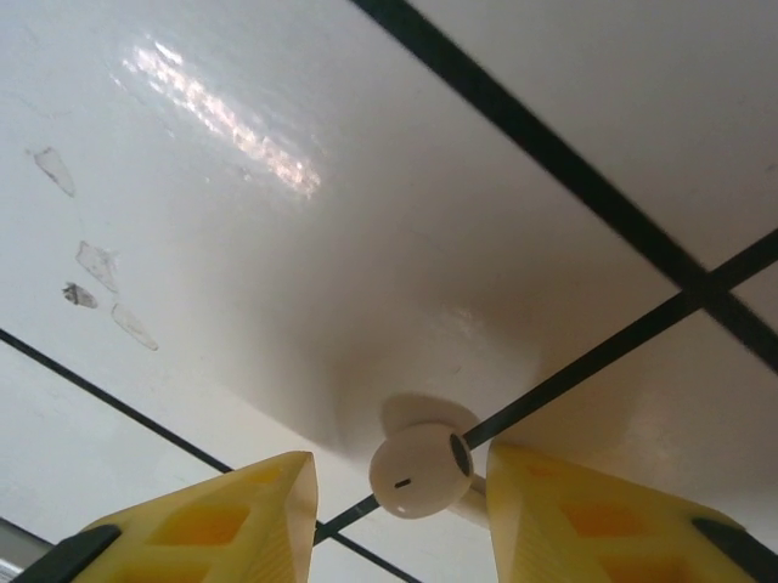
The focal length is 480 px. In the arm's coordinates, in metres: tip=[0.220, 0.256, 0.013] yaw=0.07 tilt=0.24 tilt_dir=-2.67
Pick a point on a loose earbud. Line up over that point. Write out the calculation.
Loose earbud: pixel (419, 470)
Going straight down, the gripper lands at: (399, 473)
Offset right in the image: about 0.006 m
Offset up in the image: about 0.008 m
Image right, in the arm's axes = (cos(yaw), sin(yaw)) = (cos(0.07), sin(0.07)) = (0.998, 0.070)
Image up, in the arm's axes = (-sin(yaw), cos(yaw)) = (-0.070, 0.998)
Move = offset right * image right + offset up * image up = 0.006 * (0.998, 0.070) + 0.008 * (-0.070, 0.998) = (0.005, 0.008) m
New position = tip + move = (0.220, 0.256) + (0.005, 0.008) = (0.225, 0.264) m
Distance to move = sqrt(0.005^2 + 0.008^2) = 0.009 m
Lined up to begin with (within 0.02 m)? 0.009 < 0.02, so yes
